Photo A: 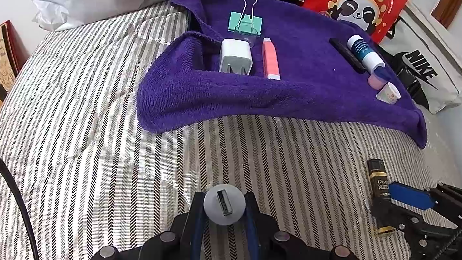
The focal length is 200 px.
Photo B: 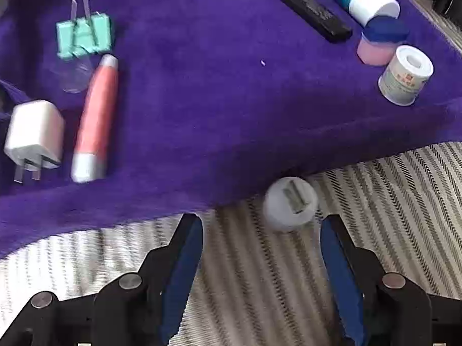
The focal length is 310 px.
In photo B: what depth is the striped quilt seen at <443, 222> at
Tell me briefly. Somewhere near 0.160 metres.
